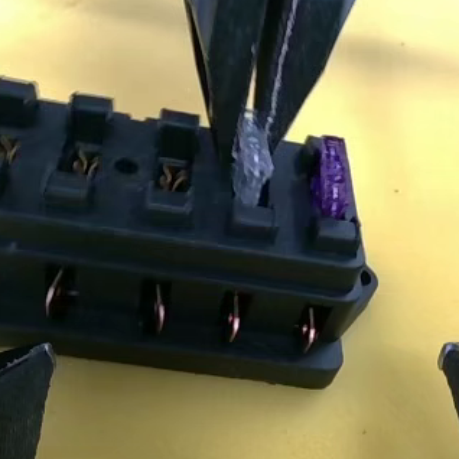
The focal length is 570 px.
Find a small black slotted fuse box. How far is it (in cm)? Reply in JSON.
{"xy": [16, 218], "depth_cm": 9.4}
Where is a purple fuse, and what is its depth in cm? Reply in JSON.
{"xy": [331, 185], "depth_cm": 9.9}
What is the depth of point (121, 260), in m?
0.099
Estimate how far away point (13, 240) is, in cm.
9.8
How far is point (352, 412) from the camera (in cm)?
11.2
